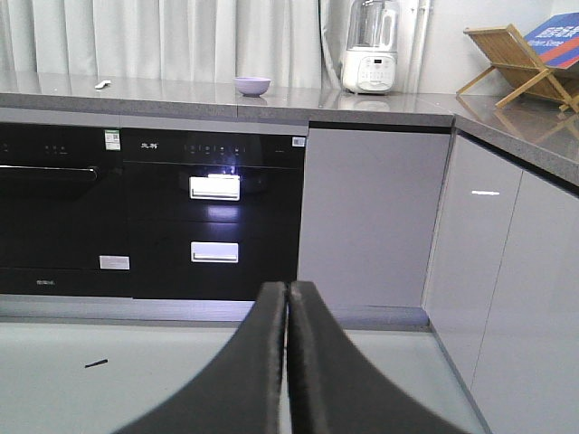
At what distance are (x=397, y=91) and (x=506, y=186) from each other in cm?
98.0

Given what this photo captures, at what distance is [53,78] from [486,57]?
1785mm

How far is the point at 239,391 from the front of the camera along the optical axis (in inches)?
2.70

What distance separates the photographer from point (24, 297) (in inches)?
63.47

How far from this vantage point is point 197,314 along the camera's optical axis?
5.469ft

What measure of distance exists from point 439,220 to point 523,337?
22.78 inches

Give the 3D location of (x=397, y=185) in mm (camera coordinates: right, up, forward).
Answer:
(361, 56, 1497)

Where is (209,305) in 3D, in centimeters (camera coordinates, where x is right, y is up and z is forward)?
(-29.4, -37.8, 165.3)

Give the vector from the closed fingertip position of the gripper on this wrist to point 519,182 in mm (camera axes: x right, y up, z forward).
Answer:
(527, 77, 916)

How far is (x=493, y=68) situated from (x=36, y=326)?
205.7 cm

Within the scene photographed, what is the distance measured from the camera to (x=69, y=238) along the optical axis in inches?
60.26

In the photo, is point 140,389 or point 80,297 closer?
point 140,389

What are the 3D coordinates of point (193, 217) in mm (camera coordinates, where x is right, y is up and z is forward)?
(-326, -50, 1523)

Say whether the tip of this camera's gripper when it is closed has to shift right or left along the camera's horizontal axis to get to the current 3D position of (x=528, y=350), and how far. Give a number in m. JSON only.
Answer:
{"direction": "right", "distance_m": 0.516}

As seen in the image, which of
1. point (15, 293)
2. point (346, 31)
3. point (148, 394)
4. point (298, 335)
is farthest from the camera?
point (346, 31)

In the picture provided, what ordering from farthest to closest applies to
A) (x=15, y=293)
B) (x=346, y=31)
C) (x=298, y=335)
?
(x=346, y=31)
(x=15, y=293)
(x=298, y=335)

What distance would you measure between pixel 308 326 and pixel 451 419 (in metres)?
1.428

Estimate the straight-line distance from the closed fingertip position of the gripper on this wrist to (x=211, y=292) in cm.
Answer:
156.6

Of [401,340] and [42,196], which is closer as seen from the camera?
[42,196]

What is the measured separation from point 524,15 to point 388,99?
0.781 meters

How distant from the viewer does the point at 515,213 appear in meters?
1.050

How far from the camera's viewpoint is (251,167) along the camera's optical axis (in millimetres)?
1466

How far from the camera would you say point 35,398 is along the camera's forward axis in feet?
4.283

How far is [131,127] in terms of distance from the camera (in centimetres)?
140.8

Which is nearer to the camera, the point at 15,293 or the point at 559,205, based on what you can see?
the point at 559,205

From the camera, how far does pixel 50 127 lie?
1.399m

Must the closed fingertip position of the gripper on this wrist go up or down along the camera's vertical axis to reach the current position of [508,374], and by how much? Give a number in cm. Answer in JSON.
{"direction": "down", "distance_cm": 37.1}
